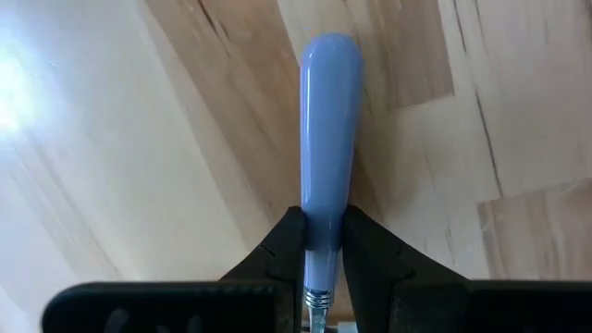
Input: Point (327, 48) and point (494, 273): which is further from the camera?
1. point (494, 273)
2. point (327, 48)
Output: 1. point (494, 273)
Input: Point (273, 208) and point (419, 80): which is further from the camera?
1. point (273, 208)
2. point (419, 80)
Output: 1. point (273, 208)
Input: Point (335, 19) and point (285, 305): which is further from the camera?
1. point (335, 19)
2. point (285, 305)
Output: 1. point (335, 19)
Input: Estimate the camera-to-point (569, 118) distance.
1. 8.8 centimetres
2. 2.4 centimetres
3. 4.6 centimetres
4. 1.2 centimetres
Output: 1. 8.8 centimetres
